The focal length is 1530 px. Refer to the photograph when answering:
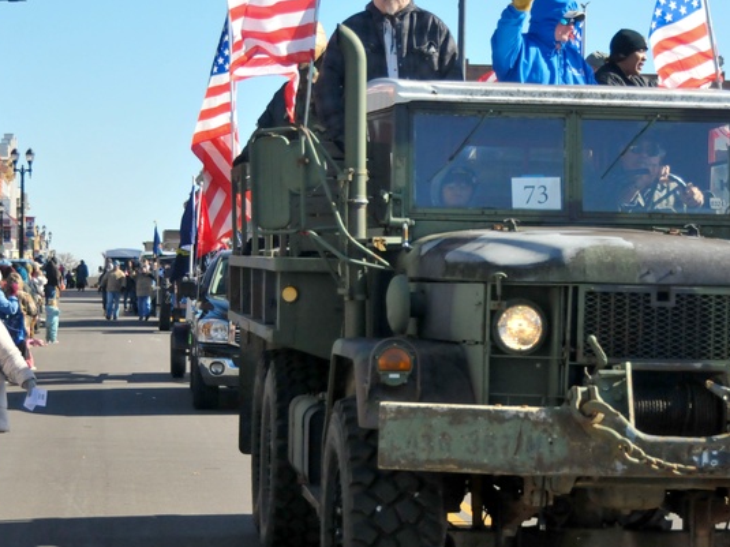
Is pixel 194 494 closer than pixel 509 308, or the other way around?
pixel 509 308

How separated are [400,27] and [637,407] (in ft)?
13.0

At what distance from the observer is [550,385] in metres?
6.13

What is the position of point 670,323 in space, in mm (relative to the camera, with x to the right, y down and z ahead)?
(1227, 203, 6087)

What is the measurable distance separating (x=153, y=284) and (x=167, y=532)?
39.0 metres

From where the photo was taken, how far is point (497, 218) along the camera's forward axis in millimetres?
7274

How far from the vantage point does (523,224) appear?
7283 mm

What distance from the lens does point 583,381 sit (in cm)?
608

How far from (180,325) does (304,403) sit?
15.8 metres

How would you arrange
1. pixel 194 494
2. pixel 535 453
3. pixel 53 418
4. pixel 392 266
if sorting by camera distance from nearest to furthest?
pixel 535 453, pixel 392 266, pixel 194 494, pixel 53 418

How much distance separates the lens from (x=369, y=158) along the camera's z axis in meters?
7.63

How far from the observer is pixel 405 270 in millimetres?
6746

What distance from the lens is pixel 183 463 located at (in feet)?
46.9

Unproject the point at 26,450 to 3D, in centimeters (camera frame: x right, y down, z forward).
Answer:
(-335, 176, 1534)

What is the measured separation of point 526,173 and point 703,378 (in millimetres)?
1669

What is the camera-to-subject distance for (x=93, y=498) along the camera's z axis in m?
12.0

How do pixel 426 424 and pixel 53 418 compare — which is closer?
pixel 426 424

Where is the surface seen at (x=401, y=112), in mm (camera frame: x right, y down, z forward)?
(178, -774, 7355)

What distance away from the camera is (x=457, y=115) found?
7.41m

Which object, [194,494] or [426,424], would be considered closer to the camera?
[426,424]

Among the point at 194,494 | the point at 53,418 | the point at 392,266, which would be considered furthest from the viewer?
the point at 53,418

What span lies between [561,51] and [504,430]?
3.79m

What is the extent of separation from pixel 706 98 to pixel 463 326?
2.12 metres
